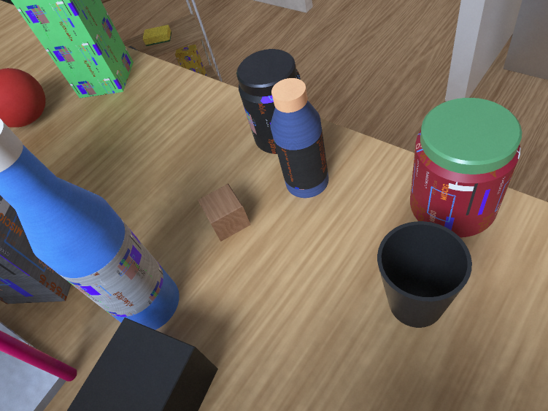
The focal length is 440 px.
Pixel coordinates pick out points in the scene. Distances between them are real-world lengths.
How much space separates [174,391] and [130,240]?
0.383 feet

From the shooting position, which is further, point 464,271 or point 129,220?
point 129,220

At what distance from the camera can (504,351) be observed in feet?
1.118

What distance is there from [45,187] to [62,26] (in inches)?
14.88

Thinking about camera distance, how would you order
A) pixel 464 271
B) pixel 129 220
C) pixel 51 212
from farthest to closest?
pixel 129 220
pixel 464 271
pixel 51 212

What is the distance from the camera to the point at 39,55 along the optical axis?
2.453 ft

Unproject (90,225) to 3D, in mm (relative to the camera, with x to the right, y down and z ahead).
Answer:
(-125, 14, 299)

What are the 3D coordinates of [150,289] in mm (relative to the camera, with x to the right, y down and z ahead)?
(-105, 71, 372)

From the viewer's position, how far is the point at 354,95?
1.914 meters

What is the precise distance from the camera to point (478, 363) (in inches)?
13.37

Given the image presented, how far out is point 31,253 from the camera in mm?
403

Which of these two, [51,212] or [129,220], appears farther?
[129,220]

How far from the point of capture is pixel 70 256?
297mm

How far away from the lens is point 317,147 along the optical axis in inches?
16.22

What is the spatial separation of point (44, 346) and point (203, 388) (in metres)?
0.175

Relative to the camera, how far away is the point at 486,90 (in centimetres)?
178.5

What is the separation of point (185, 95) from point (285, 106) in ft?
0.904

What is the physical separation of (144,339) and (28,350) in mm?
92

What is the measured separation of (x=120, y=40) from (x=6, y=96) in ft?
0.572

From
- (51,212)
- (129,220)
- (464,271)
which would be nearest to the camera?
(51,212)

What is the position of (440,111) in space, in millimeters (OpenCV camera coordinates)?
(137, -77, 356)

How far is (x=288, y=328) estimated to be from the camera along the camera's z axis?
38.5cm
